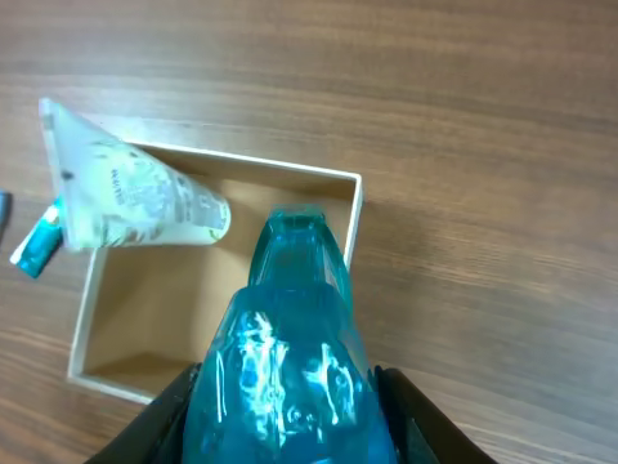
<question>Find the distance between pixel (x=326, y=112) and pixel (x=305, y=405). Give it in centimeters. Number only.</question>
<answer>35.7</answer>
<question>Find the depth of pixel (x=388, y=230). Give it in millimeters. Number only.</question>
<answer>379</answer>
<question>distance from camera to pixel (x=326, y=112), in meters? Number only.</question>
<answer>0.397</answer>
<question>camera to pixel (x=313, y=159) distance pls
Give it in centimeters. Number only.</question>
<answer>39.5</answer>
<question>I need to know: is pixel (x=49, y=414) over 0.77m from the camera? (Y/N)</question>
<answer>N</answer>
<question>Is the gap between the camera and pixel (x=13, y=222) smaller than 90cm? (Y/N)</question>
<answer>Y</answer>
